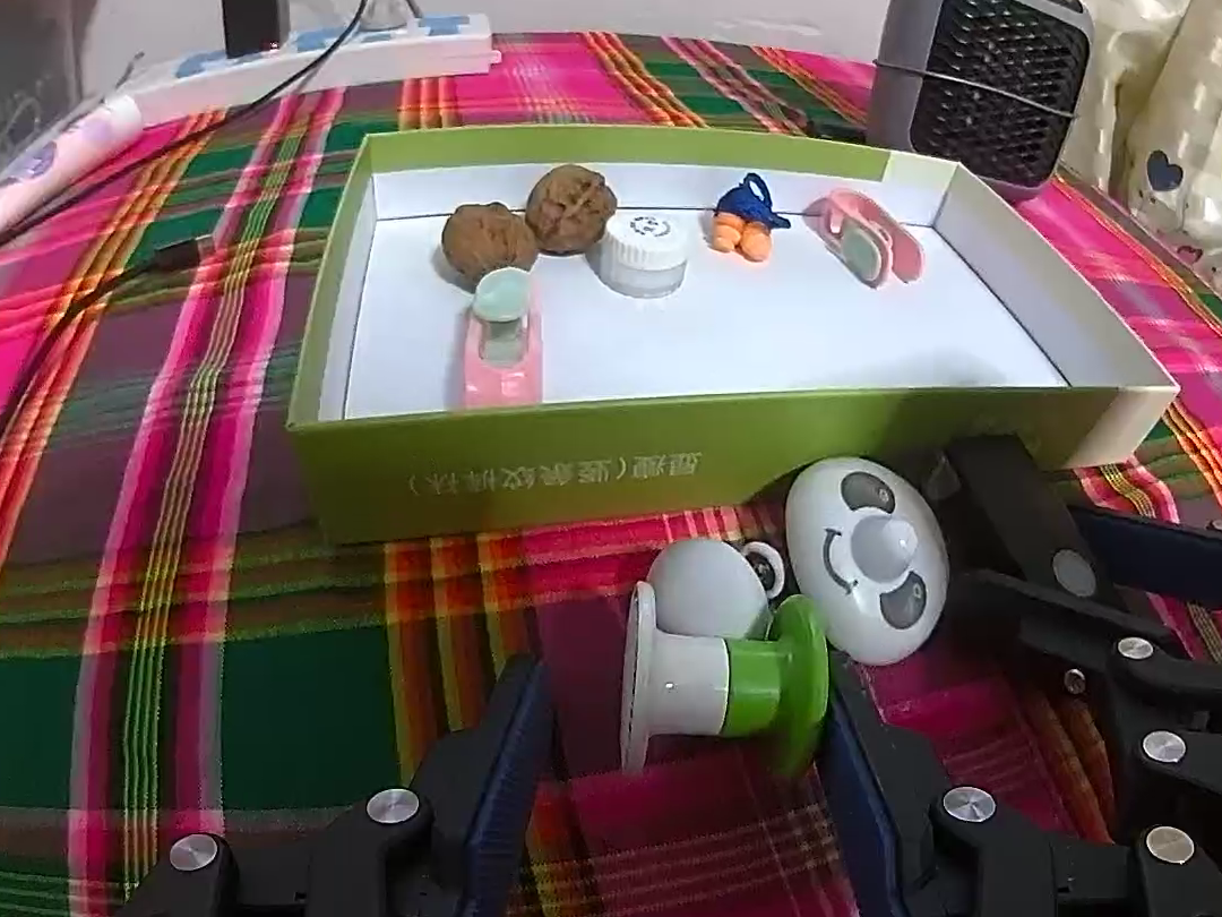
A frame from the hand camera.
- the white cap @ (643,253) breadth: 27 mm.
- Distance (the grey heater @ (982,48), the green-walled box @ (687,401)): 278 mm.
